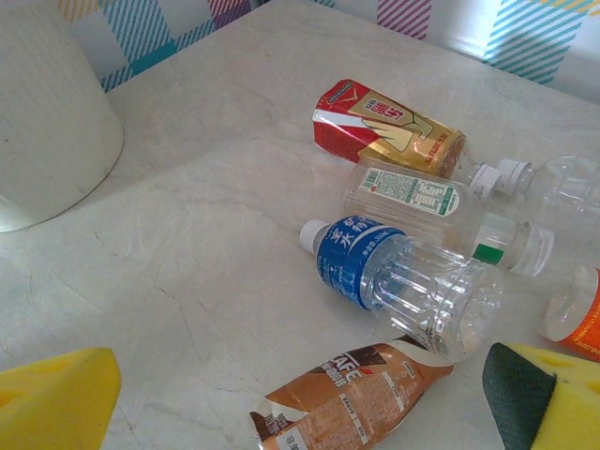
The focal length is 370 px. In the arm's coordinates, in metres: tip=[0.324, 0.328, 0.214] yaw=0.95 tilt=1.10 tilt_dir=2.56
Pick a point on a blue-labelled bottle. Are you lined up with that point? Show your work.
Blue-labelled bottle: at (403, 277)
Spot straight below the gripper: (323, 438)
Offset right in the image ≈ 0.057 m
Offset up in the image ≈ 0.089 m
Image right, in the arm's axes = (cos(yaw), sin(yaw)) = (cos(0.95), sin(0.95)) = (0.582, 0.813)
Image up, in the arm's axes = (-sin(yaw), cos(yaw)) = (-0.813, 0.582)
Move = offset right · image right + offset up · image up = 0.057 · (0.582, 0.813) + 0.089 · (-0.813, 0.582) = (-0.039, 0.098) m
Target = tip + move = (0.324, 0.328) + (-0.039, 0.098) = (0.285, 0.426) m
Distance to move = √((-0.039)² + 0.098²) = 0.105 m
Lined up (within 0.02 m)? 0.105 ≥ 0.02, so no
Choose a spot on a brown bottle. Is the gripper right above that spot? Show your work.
Brown bottle: at (347, 398)
Spot straight below the gripper: (323, 438)
Offset right in the image ≈ 0.015 m
Offset up in the image ≈ 0.020 m
Image right, in the arm's axes = (cos(yaw), sin(yaw)) = (cos(0.95), sin(0.95)) = (0.582, 0.813)
Image up, in the arm's axes = (-sin(yaw), cos(yaw)) = (-0.813, 0.582)
Move = offset right · image right + offset up · image up = 0.015 · (0.582, 0.813) + 0.020 · (-0.813, 0.582) = (-0.008, 0.024) m
Target = tip + move = (0.324, 0.328) + (-0.008, 0.024) = (0.316, 0.352) m
Distance to move = √((-0.008)² + 0.024²) = 0.025 m
Lined up (within 0.02 m)? 0.025 ≥ 0.02, so no
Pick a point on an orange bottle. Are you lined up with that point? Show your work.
Orange bottle: at (577, 319)
Spot straight below the gripper: (323, 438)
Offset right in the image ≈ 0.163 m
Offset up in the image ≈ 0.063 m
Image right, in the arm's axes = (cos(yaw), sin(yaw)) = (cos(0.95), sin(0.95)) = (0.582, 0.813)
Image up, in the arm's axes = (-sin(yaw), cos(yaw)) = (-0.813, 0.582)
Move = offset right · image right + offset up · image up = 0.163 · (0.582, 0.813) + 0.063 · (-0.813, 0.582) = (0.044, 0.169) m
Target = tip + move = (0.324, 0.328) + (0.044, 0.169) = (0.368, 0.497) m
Distance to move = √(0.044² + 0.169²) = 0.175 m
Lined up (within 0.02 m)? 0.175 ≥ 0.02, so no
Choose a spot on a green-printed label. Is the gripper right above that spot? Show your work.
Green-printed label: at (412, 197)
Spot straight below the gripper: (323, 438)
Offset right in the image ≈ 0.079 m
Offset up in the image ≈ 0.165 m
Image right, in the arm's axes = (cos(yaw), sin(yaw)) = (cos(0.95), sin(0.95)) = (0.582, 0.813)
Image up, in the arm's axes = (-sin(yaw), cos(yaw)) = (-0.813, 0.582)
Move = offset right · image right + offset up · image up = 0.079 · (0.582, 0.813) + 0.165 · (-0.813, 0.582) = (-0.088, 0.160) m
Target = tip + move = (0.324, 0.328) + (-0.088, 0.160) = (0.236, 0.488) m
Distance to move = √((-0.088)² + 0.160²) = 0.183 m
Lined up (within 0.02 m)? 0.183 ≥ 0.02, so no
